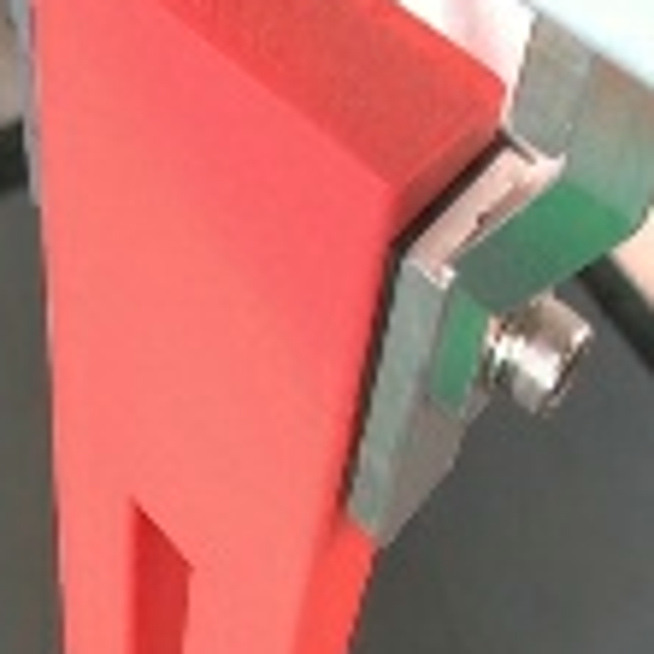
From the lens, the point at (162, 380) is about 6.0 inches away.
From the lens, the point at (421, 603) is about 16.7 inches away.
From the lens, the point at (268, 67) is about 4.6 inches away.
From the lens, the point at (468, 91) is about 4.7 inches away.
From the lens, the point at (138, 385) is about 6.2 inches away.
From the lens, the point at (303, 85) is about 4.6 inches away.
